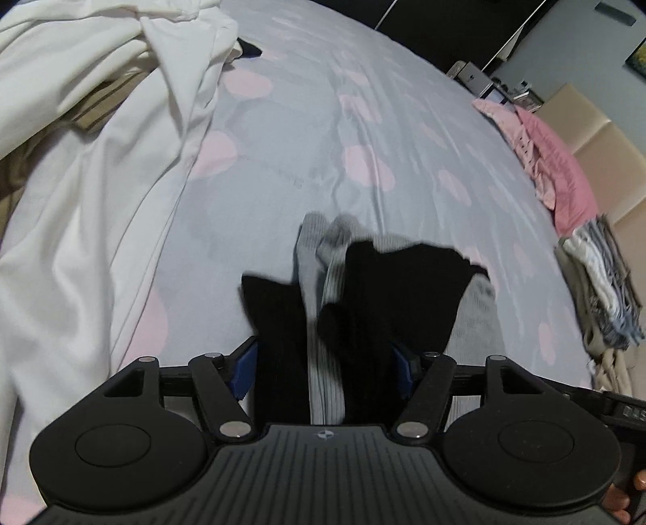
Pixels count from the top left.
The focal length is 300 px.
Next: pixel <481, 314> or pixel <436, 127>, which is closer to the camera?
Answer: Pixel <481, 314>
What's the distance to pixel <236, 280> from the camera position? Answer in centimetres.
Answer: 17.4 cm
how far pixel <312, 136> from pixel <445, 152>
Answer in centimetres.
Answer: 29.6 cm
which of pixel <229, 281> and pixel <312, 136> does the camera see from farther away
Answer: Pixel <312, 136>
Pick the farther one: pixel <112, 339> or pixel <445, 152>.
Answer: Pixel <445, 152>
